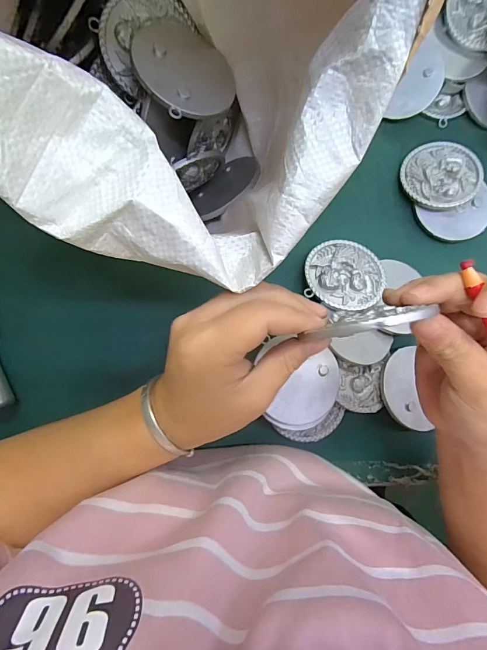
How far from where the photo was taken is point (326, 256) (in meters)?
0.341

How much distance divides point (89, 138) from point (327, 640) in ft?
0.779

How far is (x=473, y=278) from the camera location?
19.5cm

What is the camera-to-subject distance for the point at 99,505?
0.658 feet

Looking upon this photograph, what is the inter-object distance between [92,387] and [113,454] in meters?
0.118

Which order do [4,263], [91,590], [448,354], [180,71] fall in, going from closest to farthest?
[91,590]
[448,354]
[180,71]
[4,263]

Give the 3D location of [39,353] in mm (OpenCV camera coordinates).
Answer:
(-177, 25, 318)

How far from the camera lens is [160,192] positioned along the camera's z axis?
17.2 centimetres

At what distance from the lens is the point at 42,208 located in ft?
0.538

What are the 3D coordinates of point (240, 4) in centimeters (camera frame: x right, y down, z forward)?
(-0.2, -21.1, 24.2)

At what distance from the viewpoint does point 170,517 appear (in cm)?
20.3

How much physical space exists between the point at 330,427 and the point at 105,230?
0.813 feet

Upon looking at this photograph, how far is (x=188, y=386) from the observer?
18.9 centimetres

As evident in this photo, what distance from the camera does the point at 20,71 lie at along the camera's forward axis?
0.135 meters

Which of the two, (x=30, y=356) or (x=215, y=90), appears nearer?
(x=215, y=90)

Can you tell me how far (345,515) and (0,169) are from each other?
0.847ft

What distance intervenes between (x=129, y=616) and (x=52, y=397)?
21.8 cm

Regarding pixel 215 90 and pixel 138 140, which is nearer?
pixel 138 140

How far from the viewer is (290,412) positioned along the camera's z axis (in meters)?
0.299

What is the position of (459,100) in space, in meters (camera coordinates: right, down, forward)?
(0.224, -0.232, 0.380)

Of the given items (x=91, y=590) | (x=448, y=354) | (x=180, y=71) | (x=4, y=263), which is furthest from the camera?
(x=4, y=263)

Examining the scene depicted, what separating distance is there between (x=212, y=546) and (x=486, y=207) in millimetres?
384

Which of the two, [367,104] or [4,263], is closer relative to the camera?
[367,104]
